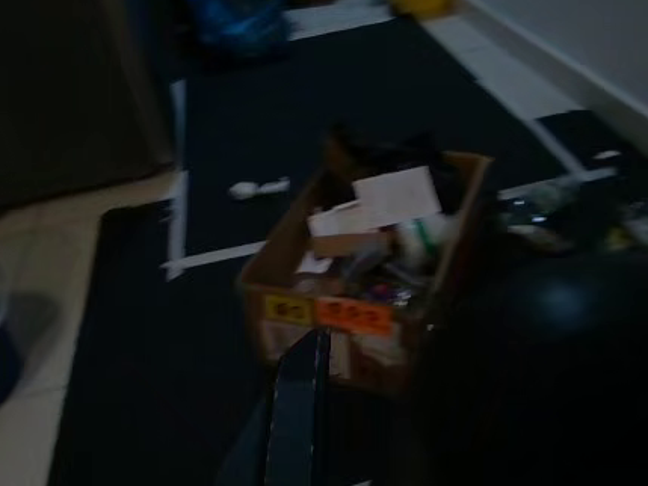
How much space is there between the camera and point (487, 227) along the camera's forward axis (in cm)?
124.3

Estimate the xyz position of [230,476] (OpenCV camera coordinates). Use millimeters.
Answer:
(-13, 32, 83)

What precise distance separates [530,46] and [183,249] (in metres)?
1.224

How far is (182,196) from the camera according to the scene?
60.74 inches

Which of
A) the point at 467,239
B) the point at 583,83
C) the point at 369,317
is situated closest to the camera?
the point at 369,317

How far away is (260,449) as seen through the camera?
3.31 inches

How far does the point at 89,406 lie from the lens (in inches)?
40.92

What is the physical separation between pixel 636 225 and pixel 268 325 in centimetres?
73.6

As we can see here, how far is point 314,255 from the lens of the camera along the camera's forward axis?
43.88 inches

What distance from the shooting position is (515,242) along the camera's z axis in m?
1.236

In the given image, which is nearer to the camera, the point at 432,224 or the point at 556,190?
the point at 432,224

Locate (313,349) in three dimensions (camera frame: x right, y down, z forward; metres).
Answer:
(-0.002, 0.019, 0.108)

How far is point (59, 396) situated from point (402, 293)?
2.049 ft

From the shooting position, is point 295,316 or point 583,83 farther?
point 583,83

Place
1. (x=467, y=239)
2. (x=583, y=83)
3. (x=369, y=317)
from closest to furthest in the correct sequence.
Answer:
(x=369, y=317), (x=467, y=239), (x=583, y=83)

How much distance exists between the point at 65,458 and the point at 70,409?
0.097m

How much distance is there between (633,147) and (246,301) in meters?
1.035

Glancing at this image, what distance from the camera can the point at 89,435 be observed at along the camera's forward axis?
3.250 ft

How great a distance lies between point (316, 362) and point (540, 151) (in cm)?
151.8

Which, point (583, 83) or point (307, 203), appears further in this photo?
point (583, 83)

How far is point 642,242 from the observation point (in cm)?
115.6

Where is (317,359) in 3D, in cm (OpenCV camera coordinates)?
(-0.1, 2.0, 10.4)

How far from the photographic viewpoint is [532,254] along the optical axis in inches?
47.36
